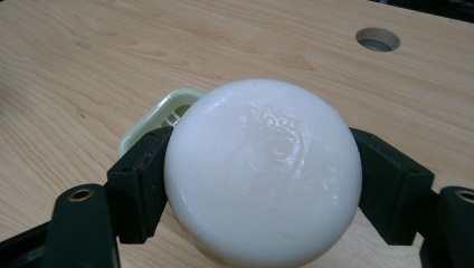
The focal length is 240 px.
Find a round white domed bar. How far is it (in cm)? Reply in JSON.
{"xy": [264, 209], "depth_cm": 7.0}
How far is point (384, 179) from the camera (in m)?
0.08
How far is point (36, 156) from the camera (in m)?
0.22
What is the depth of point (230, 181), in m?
0.07
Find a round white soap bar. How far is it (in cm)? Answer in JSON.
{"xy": [264, 173], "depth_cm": 7.3}
